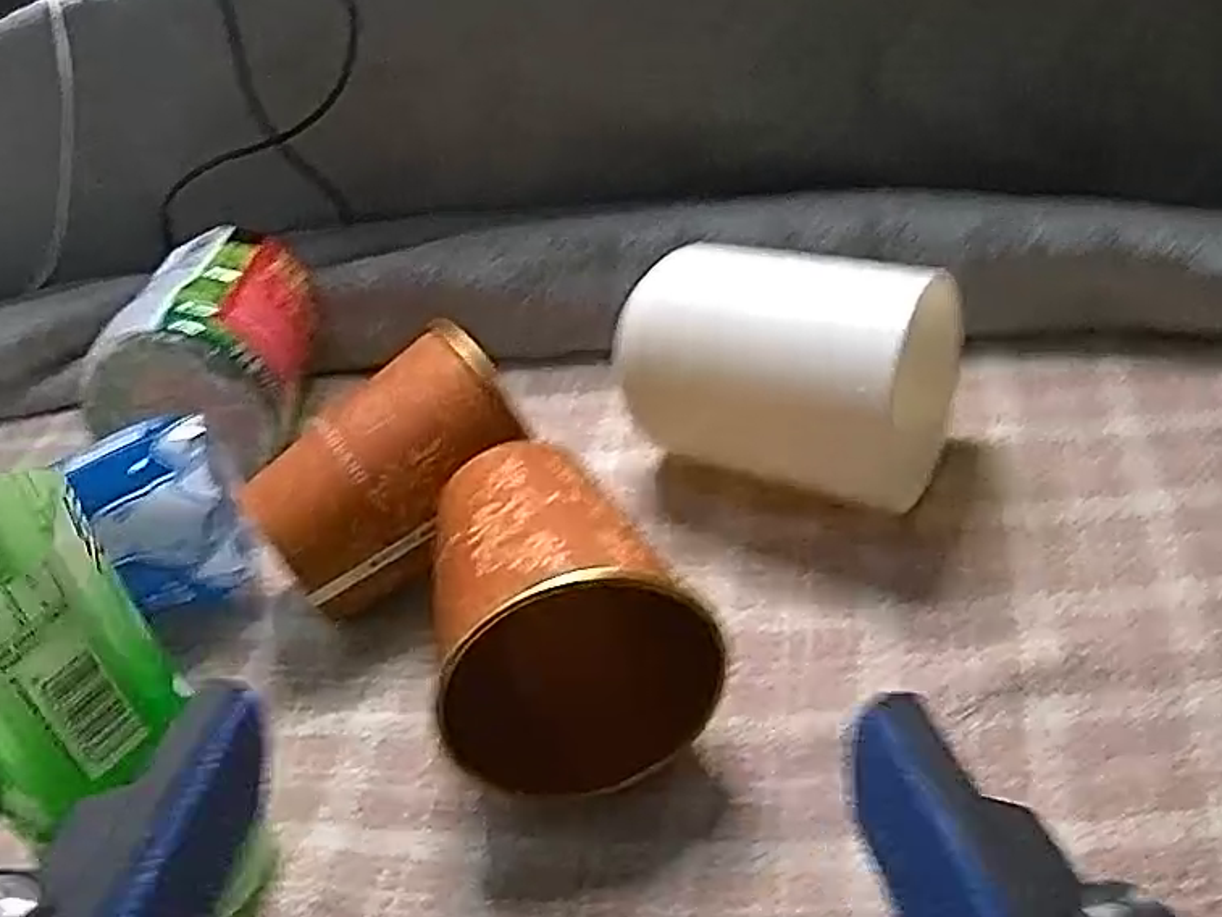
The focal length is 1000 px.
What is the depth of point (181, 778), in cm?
9.4
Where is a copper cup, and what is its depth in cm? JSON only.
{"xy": [349, 493], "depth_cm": 29.0}
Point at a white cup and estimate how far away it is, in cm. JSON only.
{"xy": [762, 362], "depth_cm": 28.3}
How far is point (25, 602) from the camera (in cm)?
17.7
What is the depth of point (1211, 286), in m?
0.305
